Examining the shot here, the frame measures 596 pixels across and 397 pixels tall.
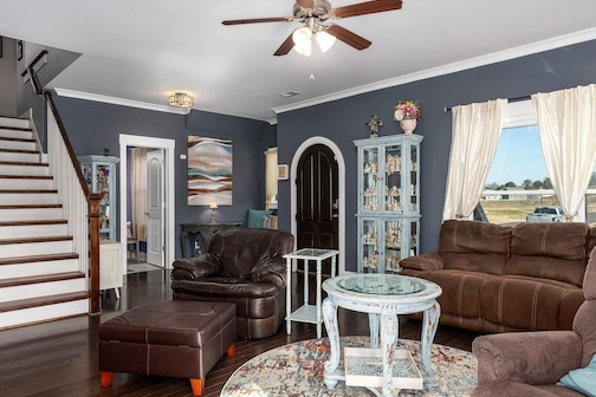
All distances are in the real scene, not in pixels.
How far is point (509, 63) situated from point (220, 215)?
17.1 feet

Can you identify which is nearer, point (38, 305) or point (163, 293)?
point (38, 305)

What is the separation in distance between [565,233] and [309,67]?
314 cm

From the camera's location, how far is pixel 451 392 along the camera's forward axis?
103 inches

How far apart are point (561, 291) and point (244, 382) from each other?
2.50 meters

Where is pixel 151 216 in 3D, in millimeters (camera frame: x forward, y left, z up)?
(7608, 2708, -343)

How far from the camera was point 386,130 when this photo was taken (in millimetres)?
5689

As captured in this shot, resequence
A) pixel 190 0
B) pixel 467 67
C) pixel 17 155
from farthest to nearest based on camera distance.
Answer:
pixel 17 155 > pixel 467 67 > pixel 190 0

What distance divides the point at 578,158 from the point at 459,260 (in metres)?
1.44

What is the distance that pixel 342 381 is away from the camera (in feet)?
9.10

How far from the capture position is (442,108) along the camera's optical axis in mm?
5074

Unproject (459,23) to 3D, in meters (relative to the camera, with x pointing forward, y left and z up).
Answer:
(3.71, -1.41, 1.53)

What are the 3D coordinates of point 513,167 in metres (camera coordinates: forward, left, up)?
(4.65, -2.38, 0.34)

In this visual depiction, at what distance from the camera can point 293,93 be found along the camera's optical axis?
244 inches

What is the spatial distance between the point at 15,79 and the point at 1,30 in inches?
205

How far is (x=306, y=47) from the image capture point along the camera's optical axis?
2.89m

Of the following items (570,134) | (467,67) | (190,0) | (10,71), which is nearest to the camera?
(190,0)

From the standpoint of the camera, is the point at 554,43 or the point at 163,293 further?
the point at 163,293

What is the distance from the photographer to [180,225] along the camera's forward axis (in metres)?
7.22

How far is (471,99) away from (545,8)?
55.9 inches

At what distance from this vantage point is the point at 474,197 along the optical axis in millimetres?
4682

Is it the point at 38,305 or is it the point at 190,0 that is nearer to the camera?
the point at 190,0

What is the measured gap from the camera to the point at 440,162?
5100mm
